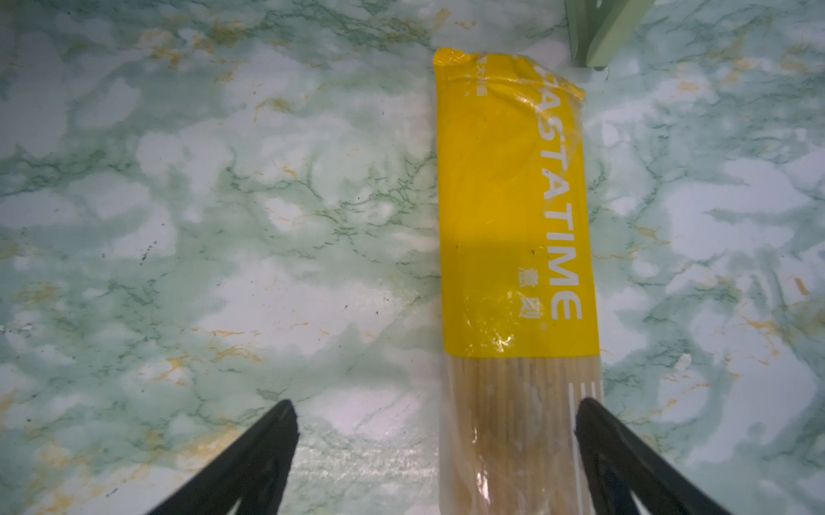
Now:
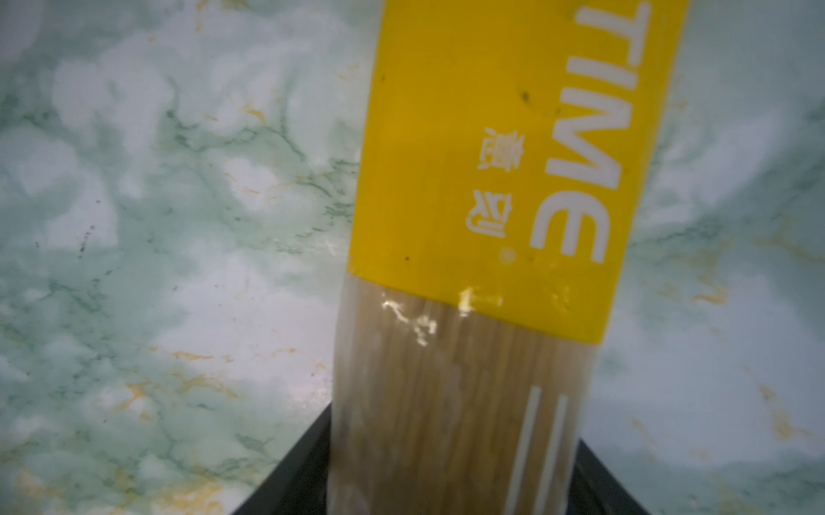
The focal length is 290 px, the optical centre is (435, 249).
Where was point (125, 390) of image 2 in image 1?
[165, 364]
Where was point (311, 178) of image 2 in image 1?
[325, 212]
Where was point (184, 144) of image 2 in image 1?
[237, 188]
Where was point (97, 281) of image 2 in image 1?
[153, 281]
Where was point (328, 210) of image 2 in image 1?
[335, 231]
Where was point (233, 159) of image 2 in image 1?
[272, 198]
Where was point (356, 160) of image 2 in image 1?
[355, 202]
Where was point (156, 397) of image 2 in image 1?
[192, 367]
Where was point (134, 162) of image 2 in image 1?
[196, 198]
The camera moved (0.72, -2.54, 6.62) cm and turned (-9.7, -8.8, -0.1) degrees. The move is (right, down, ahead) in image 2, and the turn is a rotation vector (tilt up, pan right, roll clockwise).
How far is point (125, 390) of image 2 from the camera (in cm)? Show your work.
Match in image 1: (165, 364)
Lens distortion: small
With the camera's turn undone = (165, 364) rotated by (9.7, 8.8, 0.1) degrees = (248, 300)
Shift in x = 248 - 125 = 123 px
Pixels from centre = 248 - 435 = -187 px
Depth = (focal length * move right - pixels from centre * move ahead) / shift = (290 * 0.72 - (-187) * 6.62) / 123 = (208.8 - (-1237.94)) / 123 = 1446.74 / 123 = 11.8 cm
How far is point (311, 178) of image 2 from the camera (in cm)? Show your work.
Match in image 1: (325, 212)
Lens distortion: small
With the camera's turn undone = (325, 212) rotated by (9.7, 8.8, 0.1) degrees = (371, 163)
Shift in x = 371 - 311 = 60 px
Pixels from centre = 371 - 435 = -64 px
Depth = (focal length * move right - pixels from centre * move ahead) / shift = (290 * 0.72 - (-64) * 6.62) / 60 = (208.8 - (-423.68)) / 60 = 632.48 / 60 = 10.5 cm
